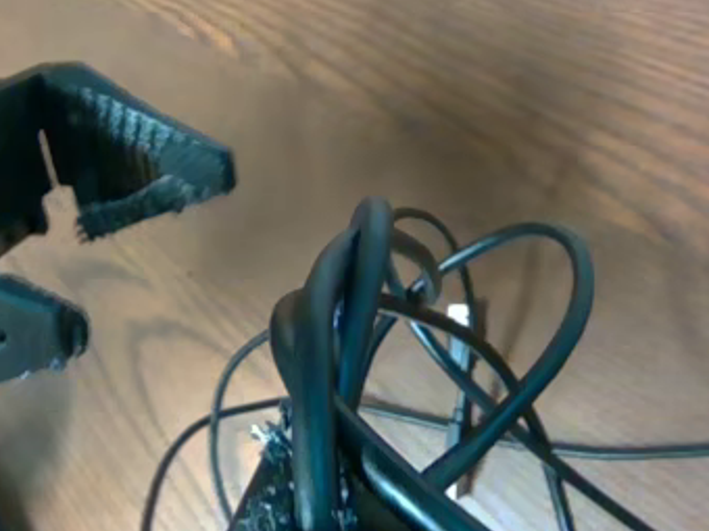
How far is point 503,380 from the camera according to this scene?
342 mm

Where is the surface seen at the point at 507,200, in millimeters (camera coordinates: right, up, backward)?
(85, 36, -386)

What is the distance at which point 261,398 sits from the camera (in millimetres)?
414

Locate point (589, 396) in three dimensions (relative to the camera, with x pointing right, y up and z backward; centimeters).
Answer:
(11.2, -6.3, -33.5)

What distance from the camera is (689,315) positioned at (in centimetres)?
32.8

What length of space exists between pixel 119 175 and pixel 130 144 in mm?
16

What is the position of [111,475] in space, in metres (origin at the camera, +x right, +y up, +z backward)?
(-0.163, -0.141, -0.445)

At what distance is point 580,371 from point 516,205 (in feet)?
0.321

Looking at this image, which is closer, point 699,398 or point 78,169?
point 78,169

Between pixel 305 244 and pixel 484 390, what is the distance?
14.9 centimetres

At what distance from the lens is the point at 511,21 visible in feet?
1.392

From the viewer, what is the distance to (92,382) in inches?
18.92

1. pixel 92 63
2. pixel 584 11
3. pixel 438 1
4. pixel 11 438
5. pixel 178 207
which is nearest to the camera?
pixel 178 207

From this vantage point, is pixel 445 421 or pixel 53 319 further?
pixel 445 421

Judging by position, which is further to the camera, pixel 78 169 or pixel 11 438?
pixel 11 438

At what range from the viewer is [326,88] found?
474 mm

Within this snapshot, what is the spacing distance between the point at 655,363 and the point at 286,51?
0.333 m

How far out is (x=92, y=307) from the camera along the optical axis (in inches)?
19.91

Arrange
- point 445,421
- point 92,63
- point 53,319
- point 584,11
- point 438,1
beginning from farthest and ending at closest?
point 92,63
point 438,1
point 584,11
point 445,421
point 53,319

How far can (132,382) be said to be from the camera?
0.465 metres

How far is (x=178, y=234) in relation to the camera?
491 mm

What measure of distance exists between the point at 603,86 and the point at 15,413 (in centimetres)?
46.9

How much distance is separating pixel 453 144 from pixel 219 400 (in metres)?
0.216
